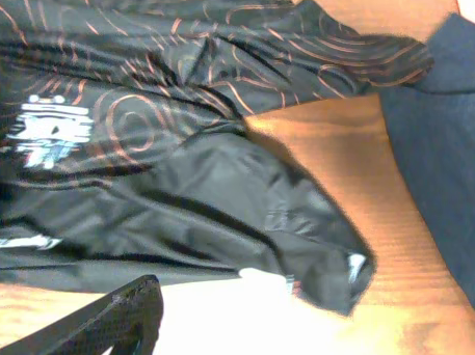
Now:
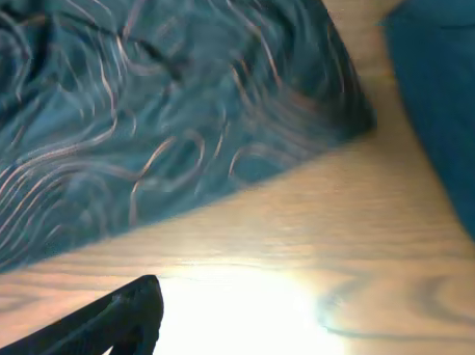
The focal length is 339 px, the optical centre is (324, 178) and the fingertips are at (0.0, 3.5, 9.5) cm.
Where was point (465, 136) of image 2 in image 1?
[452, 190]
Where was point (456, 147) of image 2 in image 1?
[444, 200]
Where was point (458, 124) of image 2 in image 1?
[446, 178]
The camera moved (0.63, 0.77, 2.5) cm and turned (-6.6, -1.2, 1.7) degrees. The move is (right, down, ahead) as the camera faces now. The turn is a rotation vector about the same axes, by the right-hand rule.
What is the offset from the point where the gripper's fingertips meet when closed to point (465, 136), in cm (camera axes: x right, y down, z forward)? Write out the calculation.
Same point in image 1: (452, 190)
Lens distortion: small
Corrected for the turn = (452, 190) rotated by (6.6, 1.2, -1.7) degrees = (460, 147)
Disparity in y = 147 - 136 = 11 px
Pixels from centre = 147 - 178 = -31 px
Depth = (focal length * move down - pixels from centre * move ahead) / disparity = (339 * 0.77 - (-31) * 2.5) / 11 = (261.03 - (-77.5)) / 11 = 338.53 / 11 = 30.8 cm
Right of the camera = (x - centre x) * depth / focal length = (465 - 324) * 30.8 / 339 = 12.8 cm
Down from the camera = (y - centre y) * depth / focal length = (136 - 178) * 30.8 / 339 = -3.8 cm
From the fingertips = (right, down, depth) - fingertips = (12.8, -3.8, 30.8) - (0.0, 3.5, 9.5) = (12.8, -7.3, 21.3) cm
Between the fingers? no
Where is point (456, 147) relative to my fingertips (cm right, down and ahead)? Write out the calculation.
Same point in image 1: (444, 200)
Lens distortion: small
Corrected for the turn = (444, 200) rotated by (6.6, 1.2, -1.7) degrees = (452, 157)
Disparity in y = 157 - 147 = 10 px
Pixels from centre = 157 - 178 = -21 px
Depth = (focal length * move down - pixels from centre * move ahead) / disparity = (339 * 0.77 - (-21) * 2.5) / 10 = (261.03 - (-52.5)) / 10 = 313.53 / 10 = 31.4 cm
Right of the camera: about 12.4 cm
Down from the camera: about -2.8 cm
From the fingertips = (right, down, depth) - fingertips = (12.4, -2.8, 31.4) - (0.0, 3.5, 9.5) = (12.4, -6.3, 21.9) cm
Between the fingers? no
